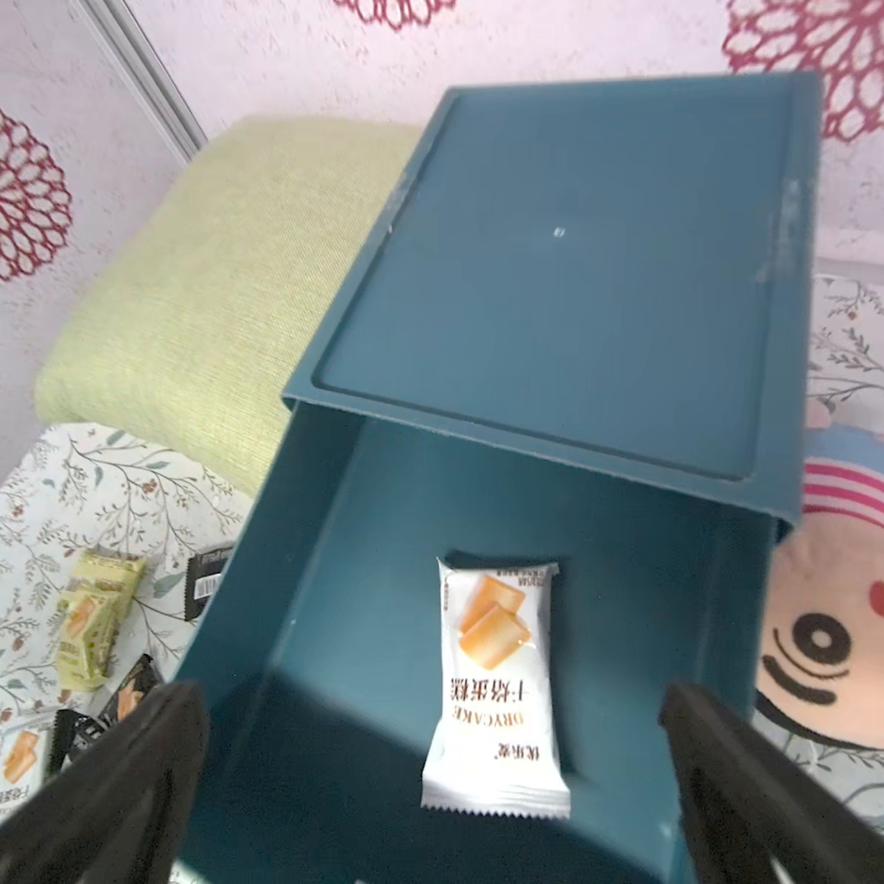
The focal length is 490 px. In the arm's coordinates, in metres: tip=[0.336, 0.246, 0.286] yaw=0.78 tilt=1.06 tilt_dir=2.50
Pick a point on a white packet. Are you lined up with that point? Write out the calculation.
White packet: pixel (493, 762)
Spot straight below the gripper: (509, 745)
Gap right in the picture ≈ -0.007 m
Gap up in the picture ≈ -0.006 m
Picture right, in the arm's axes = (cos(yaw), sin(yaw)) = (cos(0.78), sin(0.78)) = (0.711, 0.703)
Picture up, in the arm's axes = (-sin(yaw), cos(yaw)) = (-0.703, 0.711)
Move = gap right · picture right + gap up · picture up = -0.007 · (0.711, 0.703) + (-0.006) · (-0.703, 0.711) = (-0.001, -0.009) m
Target = tip + move = (0.336, 0.246) + (-0.001, -0.009) = (0.335, 0.237) m
Length of the move = √((-0.001)² + (-0.009)²) = 0.009 m
Lined up (within 0.02 m)? 0.009 < 0.02, so yes
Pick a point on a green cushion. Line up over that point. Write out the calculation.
Green cushion: pixel (184, 339)
Spot straight below the gripper: (509, 745)
Gap right in the picture ≈ -0.236 m
Gap up in the picture ≈ 0.258 m
Picture right, in the arm's axes = (cos(yaw), sin(yaw)) = (cos(0.78), sin(0.78)) = (0.711, 0.703)
Picture up, in the arm's axes = (-sin(yaw), cos(yaw)) = (-0.703, 0.711)
Move = gap right · picture right + gap up · picture up = -0.236 · (0.711, 0.703) + 0.258 · (-0.703, 0.711) = (-0.349, 0.018) m
Target = tip + move = (0.336, 0.246) + (-0.349, 0.018) = (-0.013, 0.264) m
Length of the move = √((-0.349)² + 0.018²) = 0.349 m
Already lined up (within 0.02 m)? 0.349 ≥ 0.02, so no
